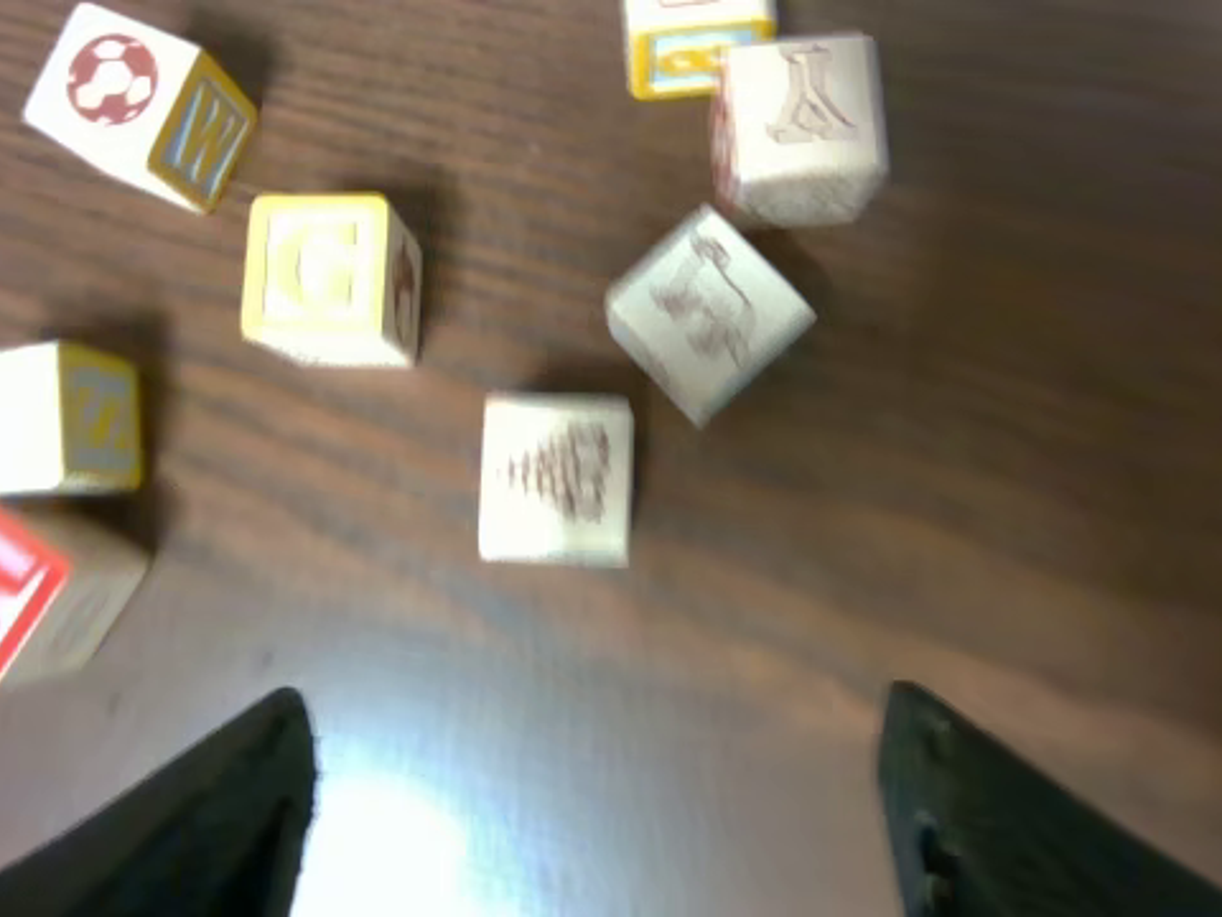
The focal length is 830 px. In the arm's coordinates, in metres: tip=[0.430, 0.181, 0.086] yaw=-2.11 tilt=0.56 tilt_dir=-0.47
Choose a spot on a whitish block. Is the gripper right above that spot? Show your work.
Whitish block: pixel (556, 447)
Where the gripper would land: (601, 660)
Gap right in the picture: about -0.008 m
Gap up in the picture: about 0.045 m
Picture right, in the arm's axes = (cos(yaw), sin(yaw)) = (cos(-2.11), sin(-2.11)) = (-0.513, -0.858)
Picture up, in the arm's axes = (-sin(yaw), cos(yaw)) = (0.858, -0.513)
Move = gap right * picture right + gap up * picture up = -0.008 * (-0.513, -0.858) + 0.045 * (0.858, -0.513) = (0.043, -0.016) m
Goal = tip + move = (0.430, 0.181) + (0.043, -0.016) = (0.473, 0.165) m
Distance to move = sqrt(0.043^2 + (-0.016)^2) = 0.046 m
Lined up (within 0.02 m)? 0.046 >= 0.02, so no
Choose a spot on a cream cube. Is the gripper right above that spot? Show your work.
Cream cube: pixel (24, 408)
Where the gripper would land: (601, 660)
Gap right in the picture: about -0.119 m
Gap up in the picture: about 0.053 m
Picture right, in the arm's axes = (cos(yaw), sin(yaw)) = (cos(-2.11), sin(-2.11)) = (-0.513, -0.858)
Picture up, in the arm's axes = (-sin(yaw), cos(yaw)) = (0.858, -0.513)
Move = gap right * picture right + gap up * picture up = -0.119 * (-0.513, -0.858) + 0.053 * (0.858, -0.513) = (0.107, 0.075) m
Goal = tip + move = (0.430, 0.181) + (0.107, 0.075) = (0.537, 0.256) m
Distance to move = sqrt(0.107^2 + 0.075^2) = 0.131 m
Lined up (within 0.02 m)? 0.131 >= 0.02, so no
